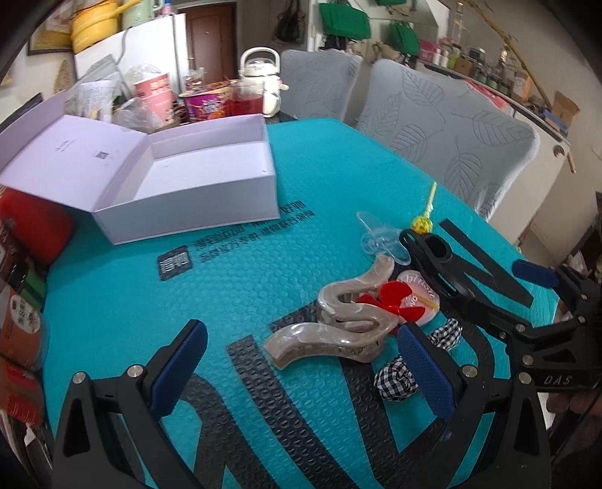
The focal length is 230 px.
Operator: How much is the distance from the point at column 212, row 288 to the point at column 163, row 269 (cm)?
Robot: 6.4 cm
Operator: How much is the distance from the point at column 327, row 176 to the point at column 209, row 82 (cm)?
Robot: 387.3 cm
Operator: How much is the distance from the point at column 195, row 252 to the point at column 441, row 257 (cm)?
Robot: 25.6 cm
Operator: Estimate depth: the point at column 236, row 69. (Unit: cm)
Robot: 276.7 cm
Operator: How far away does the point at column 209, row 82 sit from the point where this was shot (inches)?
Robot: 107.4 in
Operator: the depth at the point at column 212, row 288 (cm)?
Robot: 19.8 cm
